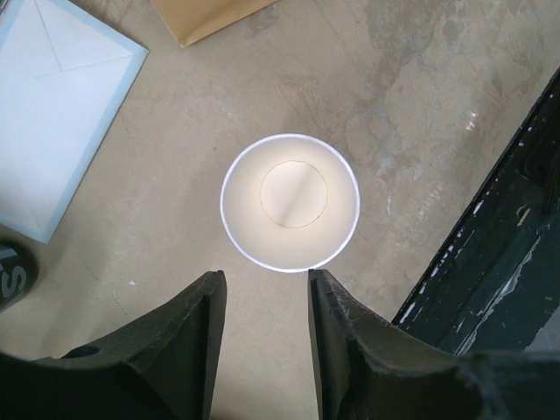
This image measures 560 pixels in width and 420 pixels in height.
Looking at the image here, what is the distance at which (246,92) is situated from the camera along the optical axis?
341 mm

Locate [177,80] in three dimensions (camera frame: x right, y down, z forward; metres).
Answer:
(-0.093, -0.117, 0.343)

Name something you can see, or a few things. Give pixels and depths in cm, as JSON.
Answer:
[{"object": "cup", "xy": [290, 203], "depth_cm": 34.3}]

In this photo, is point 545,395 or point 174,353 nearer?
point 545,395

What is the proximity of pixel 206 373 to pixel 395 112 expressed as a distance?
0.951 feet

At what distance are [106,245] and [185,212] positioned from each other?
0.085 meters

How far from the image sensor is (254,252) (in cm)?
25.1

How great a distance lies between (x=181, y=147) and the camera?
349mm

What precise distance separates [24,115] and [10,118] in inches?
0.47

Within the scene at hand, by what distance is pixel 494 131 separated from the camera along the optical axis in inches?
13.02

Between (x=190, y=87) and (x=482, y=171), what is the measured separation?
0.903 feet

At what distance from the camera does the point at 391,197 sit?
13.47 inches

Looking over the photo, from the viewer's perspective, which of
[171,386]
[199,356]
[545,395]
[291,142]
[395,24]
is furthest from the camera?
[395,24]

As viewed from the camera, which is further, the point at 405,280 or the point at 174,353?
the point at 405,280

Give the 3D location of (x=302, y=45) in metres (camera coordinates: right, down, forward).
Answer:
(0.020, -0.146, 0.334)

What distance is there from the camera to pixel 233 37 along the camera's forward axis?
1.105ft

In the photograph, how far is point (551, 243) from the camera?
329 mm

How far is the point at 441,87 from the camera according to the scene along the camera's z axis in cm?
33.0
